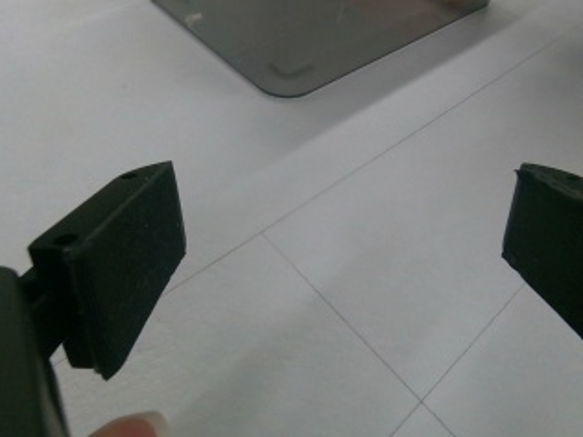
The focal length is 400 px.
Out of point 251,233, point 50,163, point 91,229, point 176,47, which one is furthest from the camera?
point 176,47

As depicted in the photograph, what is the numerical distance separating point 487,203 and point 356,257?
3.01 inches

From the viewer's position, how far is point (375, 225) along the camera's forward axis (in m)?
0.183

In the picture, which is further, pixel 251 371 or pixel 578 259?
pixel 251 371

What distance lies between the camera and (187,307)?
0.158 meters

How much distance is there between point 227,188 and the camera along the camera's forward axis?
0.635 feet

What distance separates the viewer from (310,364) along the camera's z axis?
146mm

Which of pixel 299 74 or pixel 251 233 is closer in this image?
pixel 251 233

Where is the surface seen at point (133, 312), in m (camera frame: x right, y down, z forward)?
(-0.031, 0.019, 0.082)

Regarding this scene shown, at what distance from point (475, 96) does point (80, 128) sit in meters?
0.229

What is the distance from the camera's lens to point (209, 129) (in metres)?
0.217

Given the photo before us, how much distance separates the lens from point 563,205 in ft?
0.250

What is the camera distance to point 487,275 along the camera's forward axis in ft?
0.556

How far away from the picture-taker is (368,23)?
0.932ft

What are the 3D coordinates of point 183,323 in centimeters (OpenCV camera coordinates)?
(-4.1, 4.0, 15.4)

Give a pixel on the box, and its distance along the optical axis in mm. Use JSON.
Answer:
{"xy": [314, 45], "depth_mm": 264}

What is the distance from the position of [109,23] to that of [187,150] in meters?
0.136

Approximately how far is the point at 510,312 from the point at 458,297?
0.022 meters
